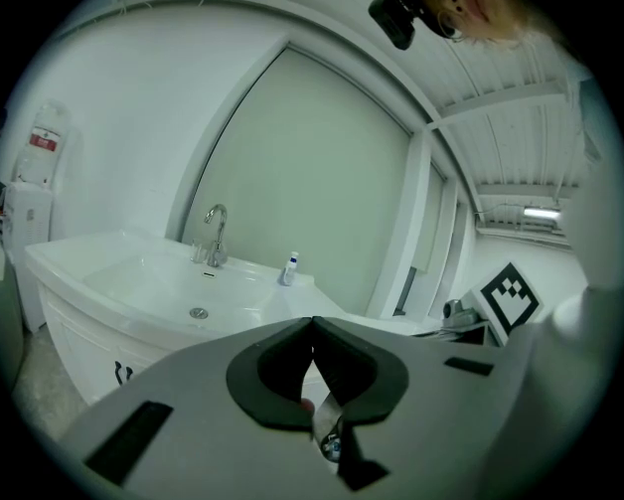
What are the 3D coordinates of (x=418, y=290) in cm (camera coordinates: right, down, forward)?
(151.2, 58.1, 182.8)

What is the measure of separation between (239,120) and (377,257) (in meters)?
1.460

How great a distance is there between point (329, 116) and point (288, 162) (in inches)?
21.01

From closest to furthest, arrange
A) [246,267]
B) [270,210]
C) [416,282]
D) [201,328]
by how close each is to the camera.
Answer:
[201,328] < [246,267] < [270,210] < [416,282]

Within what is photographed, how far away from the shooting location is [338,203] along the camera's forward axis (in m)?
1.032

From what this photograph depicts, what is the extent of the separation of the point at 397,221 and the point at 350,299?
0.869 meters

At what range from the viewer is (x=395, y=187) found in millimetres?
1272

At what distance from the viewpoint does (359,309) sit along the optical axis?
4.287 ft

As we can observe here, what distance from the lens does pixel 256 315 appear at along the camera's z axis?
554mm

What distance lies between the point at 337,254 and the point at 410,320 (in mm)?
1713

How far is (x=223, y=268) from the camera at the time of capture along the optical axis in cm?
58.8

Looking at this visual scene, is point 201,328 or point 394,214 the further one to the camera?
point 394,214

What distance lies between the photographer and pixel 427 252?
1.744 m

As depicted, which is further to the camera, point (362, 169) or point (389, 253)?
point (389, 253)

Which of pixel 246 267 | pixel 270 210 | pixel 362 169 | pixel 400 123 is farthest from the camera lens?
pixel 400 123

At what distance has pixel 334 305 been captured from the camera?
1.946 feet

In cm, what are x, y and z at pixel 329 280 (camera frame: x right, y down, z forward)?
(13.0, 23.2, 110.6)

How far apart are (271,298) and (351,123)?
4.504 ft

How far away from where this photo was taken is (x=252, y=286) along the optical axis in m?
0.605

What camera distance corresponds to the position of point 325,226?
3.334ft

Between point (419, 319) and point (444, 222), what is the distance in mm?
1420

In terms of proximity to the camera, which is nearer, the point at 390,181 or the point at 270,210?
the point at 270,210

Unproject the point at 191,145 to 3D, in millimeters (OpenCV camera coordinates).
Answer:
(-553, -479, 486)
